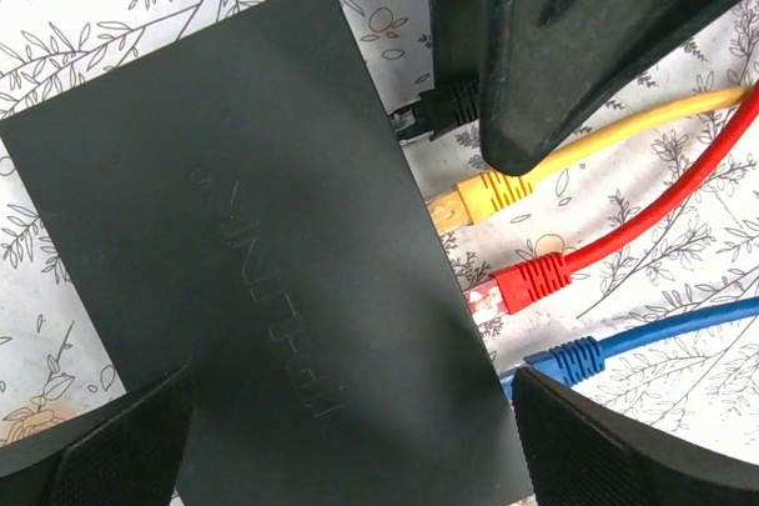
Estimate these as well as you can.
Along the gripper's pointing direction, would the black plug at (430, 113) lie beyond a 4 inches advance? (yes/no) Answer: no
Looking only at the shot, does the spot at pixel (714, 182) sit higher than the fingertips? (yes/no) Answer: yes
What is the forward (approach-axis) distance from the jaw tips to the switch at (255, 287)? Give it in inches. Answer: 0.7
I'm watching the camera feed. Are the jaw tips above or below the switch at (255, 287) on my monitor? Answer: below
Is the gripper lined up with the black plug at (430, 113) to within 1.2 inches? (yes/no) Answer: no
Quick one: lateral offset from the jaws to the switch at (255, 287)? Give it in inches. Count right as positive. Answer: -1.1
